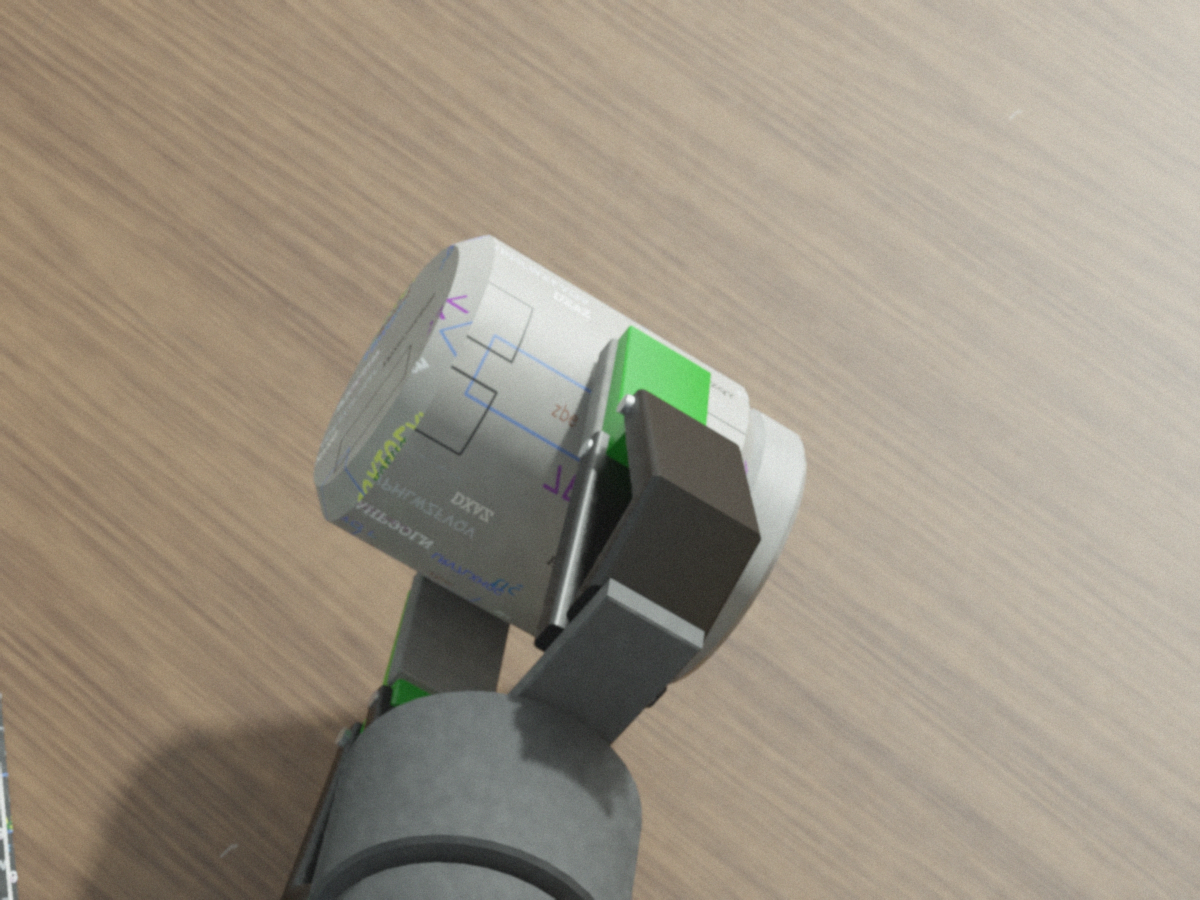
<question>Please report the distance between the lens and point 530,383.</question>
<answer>Approximately 66.4 centimeters</answer>
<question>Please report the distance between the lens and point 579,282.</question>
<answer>Approximately 83.5 centimeters</answer>
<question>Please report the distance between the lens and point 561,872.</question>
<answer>Approximately 56.5 centimeters</answer>
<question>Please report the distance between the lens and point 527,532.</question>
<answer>Approximately 67.0 centimeters</answer>
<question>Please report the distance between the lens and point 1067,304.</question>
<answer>Approximately 83.5 centimeters</answer>
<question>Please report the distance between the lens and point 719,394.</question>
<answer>Approximately 69.2 centimeters</answer>
